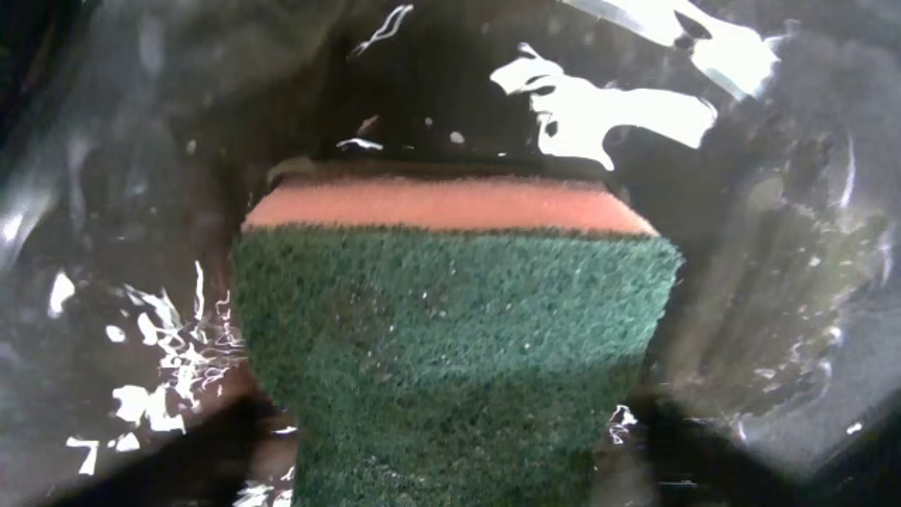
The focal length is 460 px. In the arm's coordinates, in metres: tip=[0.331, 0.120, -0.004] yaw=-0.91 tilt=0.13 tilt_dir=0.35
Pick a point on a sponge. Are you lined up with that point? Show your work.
Sponge: at (451, 351)
Where the gripper would land: (447, 416)
Offset right in the picture ≈ 0.000 m
Offset up in the picture ≈ 0.026 m
Picture right, in the arm's axes = (cos(yaw), sin(yaw)) = (cos(-0.91), sin(-0.91)) = (0.614, -0.790)
Picture up, in the arm's axes = (-sin(yaw), cos(yaw)) = (0.790, 0.614)
Move = offset right × picture right + offset up × picture up = 0.000 × (0.614, -0.790) + 0.026 × (0.790, 0.614) = (0.021, 0.016) m
New position = tip + move = (0.331, 0.120) + (0.021, 0.016) = (0.352, 0.136) m
Distance to move = √(0.021² + 0.016²) = 0.026 m
Lined up (within 0.02 m)? 0.026 ≥ 0.02, so no
